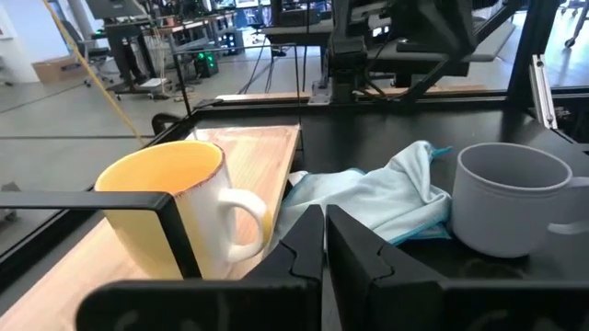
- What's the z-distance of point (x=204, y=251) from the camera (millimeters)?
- 206 mm
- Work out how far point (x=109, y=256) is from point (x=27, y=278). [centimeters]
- 13.8 cm
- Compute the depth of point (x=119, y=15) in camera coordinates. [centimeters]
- 389.8 cm
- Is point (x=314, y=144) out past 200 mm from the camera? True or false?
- true
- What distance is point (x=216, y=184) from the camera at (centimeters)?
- 19.7 cm
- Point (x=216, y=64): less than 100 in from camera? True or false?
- false
